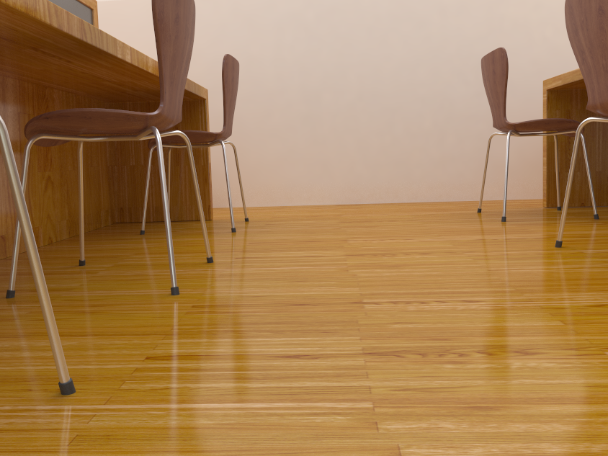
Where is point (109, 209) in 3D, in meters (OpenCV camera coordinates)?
(-0.88, -0.09, 2.88)

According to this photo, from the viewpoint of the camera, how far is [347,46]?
3.59 m

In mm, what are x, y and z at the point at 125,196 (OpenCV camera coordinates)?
(-831, -148, 2956)

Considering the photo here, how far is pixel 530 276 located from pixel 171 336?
829mm

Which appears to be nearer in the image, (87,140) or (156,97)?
(87,140)

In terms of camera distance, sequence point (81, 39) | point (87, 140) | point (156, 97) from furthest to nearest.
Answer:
point (156, 97), point (87, 140), point (81, 39)

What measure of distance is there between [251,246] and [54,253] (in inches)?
24.6

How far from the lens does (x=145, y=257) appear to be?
188 centimetres

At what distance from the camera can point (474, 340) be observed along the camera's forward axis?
38.0 inches

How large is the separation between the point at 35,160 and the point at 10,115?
210 millimetres

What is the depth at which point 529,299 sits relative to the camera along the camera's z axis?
1219 millimetres

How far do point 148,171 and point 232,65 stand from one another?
53 centimetres

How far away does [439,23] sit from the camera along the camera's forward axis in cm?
356

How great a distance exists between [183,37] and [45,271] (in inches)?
28.3

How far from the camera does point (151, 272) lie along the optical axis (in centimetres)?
162

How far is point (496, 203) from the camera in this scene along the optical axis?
11.3ft

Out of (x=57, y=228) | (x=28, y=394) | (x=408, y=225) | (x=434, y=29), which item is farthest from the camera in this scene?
(x=434, y=29)

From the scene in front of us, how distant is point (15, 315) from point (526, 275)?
1074 millimetres

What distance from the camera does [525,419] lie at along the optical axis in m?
0.68

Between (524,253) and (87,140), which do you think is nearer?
(87,140)

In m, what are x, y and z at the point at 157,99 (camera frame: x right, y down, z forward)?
(-0.66, -0.58, 2.84)

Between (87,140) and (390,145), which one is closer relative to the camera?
(87,140)

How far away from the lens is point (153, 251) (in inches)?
78.5
